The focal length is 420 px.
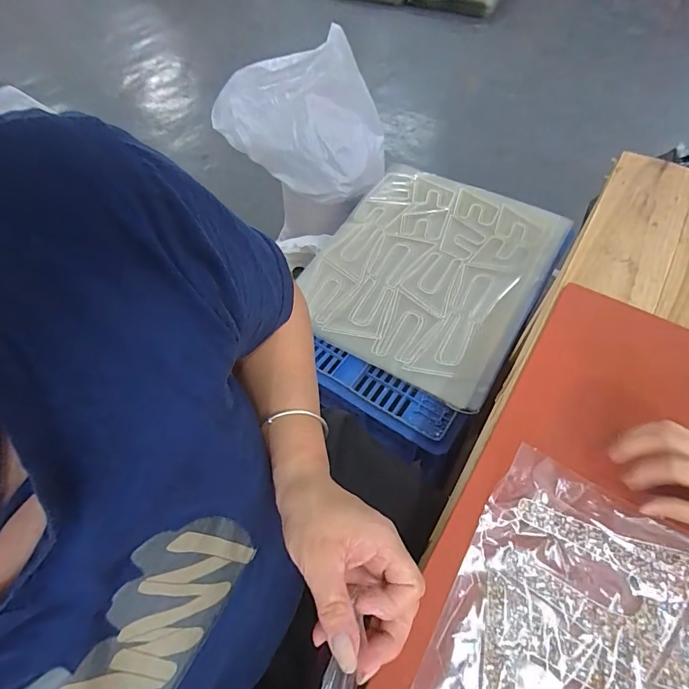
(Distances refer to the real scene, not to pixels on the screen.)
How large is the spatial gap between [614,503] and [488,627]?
16.7cm

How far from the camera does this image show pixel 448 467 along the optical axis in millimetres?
730

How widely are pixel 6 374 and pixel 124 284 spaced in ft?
0.199

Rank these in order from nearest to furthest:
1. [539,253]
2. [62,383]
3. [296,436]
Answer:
[62,383] < [296,436] < [539,253]

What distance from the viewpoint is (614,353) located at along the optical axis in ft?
1.535

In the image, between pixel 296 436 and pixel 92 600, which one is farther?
pixel 296 436

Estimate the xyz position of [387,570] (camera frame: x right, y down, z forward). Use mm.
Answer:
(27, 139, 257)

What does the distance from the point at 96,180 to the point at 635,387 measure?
508 mm

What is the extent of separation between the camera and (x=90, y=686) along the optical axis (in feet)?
0.725

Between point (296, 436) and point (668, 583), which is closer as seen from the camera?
point (296, 436)

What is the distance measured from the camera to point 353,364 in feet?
2.755

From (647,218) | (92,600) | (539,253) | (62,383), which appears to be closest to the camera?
(62,383)

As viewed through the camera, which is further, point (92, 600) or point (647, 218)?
point (647, 218)

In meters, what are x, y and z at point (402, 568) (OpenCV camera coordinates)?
(0.035, 0.137, 0.255)

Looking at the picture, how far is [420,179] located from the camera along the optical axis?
1085 millimetres

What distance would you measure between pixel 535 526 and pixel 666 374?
0.738 feet

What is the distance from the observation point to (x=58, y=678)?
208mm

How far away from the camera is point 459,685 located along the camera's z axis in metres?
0.334

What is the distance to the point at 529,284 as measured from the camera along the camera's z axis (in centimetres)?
87.7

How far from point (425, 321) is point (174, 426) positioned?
691mm

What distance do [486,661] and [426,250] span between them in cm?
78.4

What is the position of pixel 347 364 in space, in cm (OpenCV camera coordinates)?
(0.6, 4.0, 84.2)

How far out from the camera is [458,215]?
1.009m
